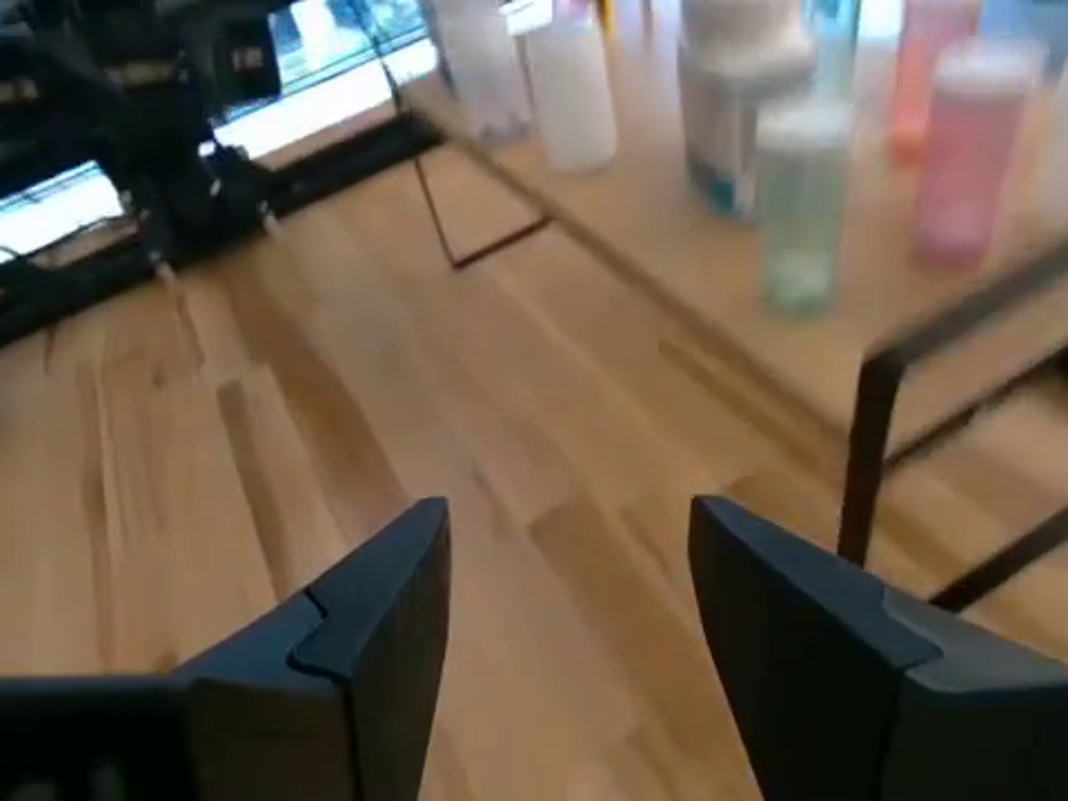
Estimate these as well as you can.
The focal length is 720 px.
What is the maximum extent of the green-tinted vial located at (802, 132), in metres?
roughly 0.065 m

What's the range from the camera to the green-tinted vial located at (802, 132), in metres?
roughly 0.193 m

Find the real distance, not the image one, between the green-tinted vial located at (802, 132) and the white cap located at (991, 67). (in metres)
roughly 0.054 m

